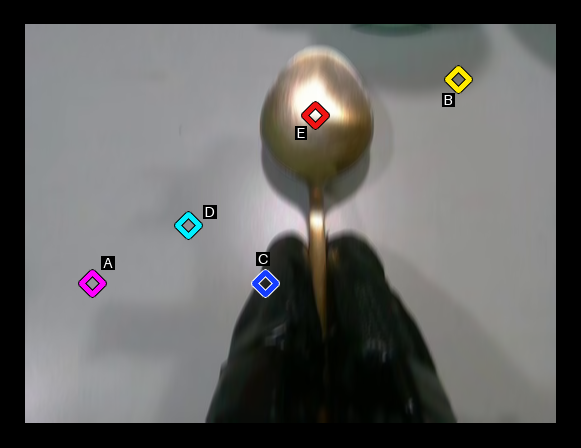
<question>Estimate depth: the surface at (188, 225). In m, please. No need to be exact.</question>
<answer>It's about 0.12 m away.</answer>
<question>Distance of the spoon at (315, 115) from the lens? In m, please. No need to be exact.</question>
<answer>About 0.11 m.</answer>
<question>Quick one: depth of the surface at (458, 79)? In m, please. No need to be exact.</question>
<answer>That's 0.14 m.</answer>
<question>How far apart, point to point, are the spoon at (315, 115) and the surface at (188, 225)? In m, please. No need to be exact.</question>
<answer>Looks like 0.06 m.</answer>
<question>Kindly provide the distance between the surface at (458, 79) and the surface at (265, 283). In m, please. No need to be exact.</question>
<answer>approx 0.13 m</answer>
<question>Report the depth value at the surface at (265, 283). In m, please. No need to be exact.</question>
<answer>0.07 m.</answer>
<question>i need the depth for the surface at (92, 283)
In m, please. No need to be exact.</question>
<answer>0.12 m.</answer>
